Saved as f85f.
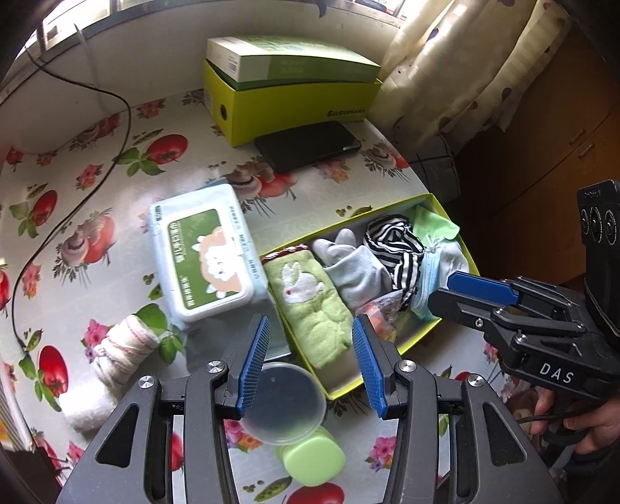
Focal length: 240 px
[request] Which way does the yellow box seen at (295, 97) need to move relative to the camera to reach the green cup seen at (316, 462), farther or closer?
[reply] closer
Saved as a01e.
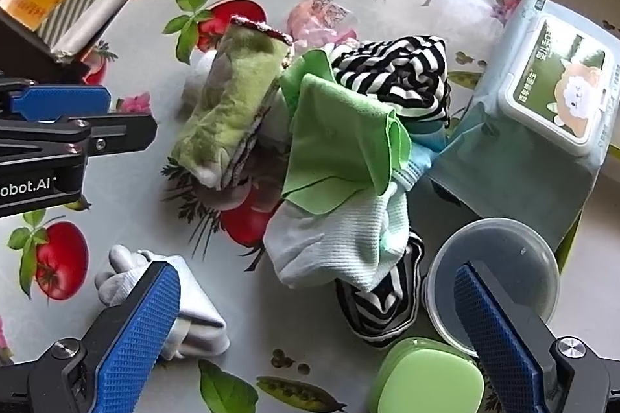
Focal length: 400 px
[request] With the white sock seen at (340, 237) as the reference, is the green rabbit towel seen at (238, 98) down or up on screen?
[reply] up
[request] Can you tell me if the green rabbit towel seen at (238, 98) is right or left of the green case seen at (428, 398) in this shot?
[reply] left
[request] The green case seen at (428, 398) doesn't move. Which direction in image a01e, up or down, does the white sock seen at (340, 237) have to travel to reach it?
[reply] down
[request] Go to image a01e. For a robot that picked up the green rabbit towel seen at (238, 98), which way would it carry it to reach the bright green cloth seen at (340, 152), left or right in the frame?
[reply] right
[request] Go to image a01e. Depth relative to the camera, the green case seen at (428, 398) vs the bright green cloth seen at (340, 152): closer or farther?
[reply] closer
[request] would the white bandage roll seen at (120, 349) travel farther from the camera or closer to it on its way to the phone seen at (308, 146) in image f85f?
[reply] farther
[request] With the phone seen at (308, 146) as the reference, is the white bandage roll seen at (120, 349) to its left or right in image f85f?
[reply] left
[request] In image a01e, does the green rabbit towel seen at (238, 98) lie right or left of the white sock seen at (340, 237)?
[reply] left
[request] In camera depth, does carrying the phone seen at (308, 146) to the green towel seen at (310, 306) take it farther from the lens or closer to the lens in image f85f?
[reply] closer
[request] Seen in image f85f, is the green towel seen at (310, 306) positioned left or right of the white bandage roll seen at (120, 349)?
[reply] right
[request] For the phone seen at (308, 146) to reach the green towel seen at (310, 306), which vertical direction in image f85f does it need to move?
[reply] down
